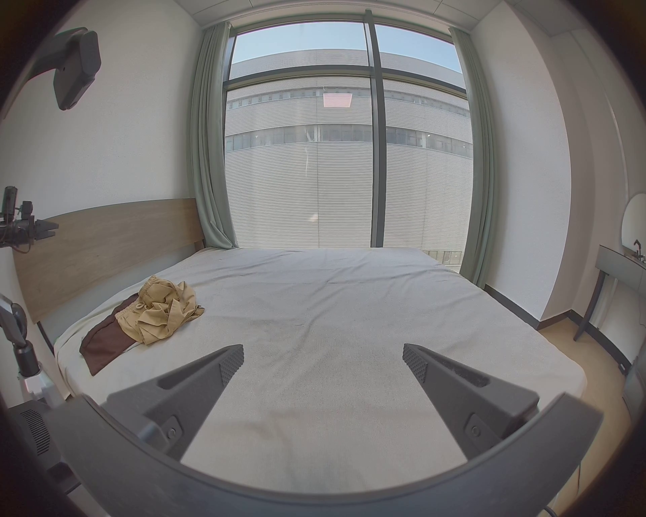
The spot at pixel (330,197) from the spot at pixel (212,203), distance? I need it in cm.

103

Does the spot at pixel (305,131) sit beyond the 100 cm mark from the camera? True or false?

true

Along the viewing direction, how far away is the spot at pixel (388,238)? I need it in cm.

148

